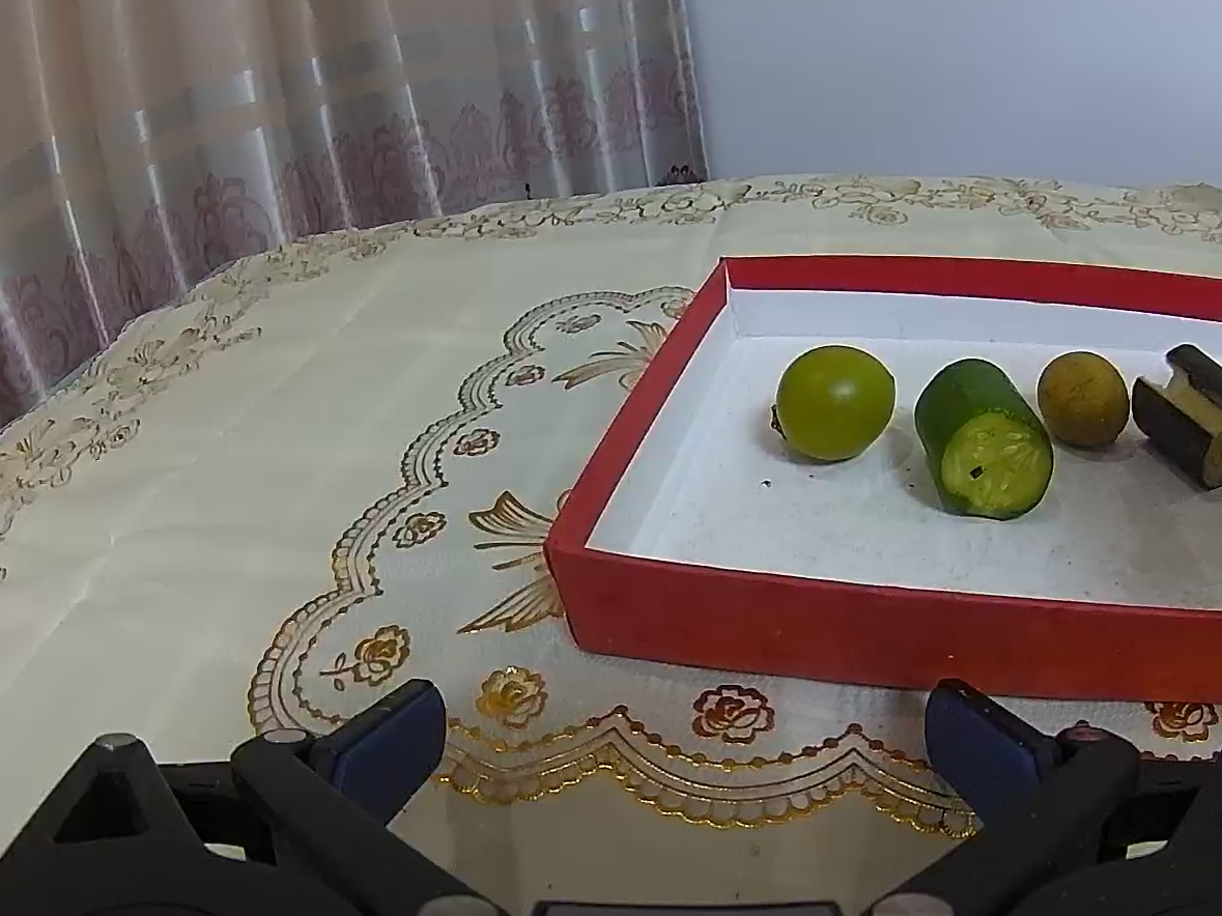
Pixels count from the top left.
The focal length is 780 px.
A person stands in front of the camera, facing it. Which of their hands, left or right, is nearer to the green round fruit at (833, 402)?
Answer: left
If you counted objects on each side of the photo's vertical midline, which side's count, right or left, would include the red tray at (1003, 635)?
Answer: right
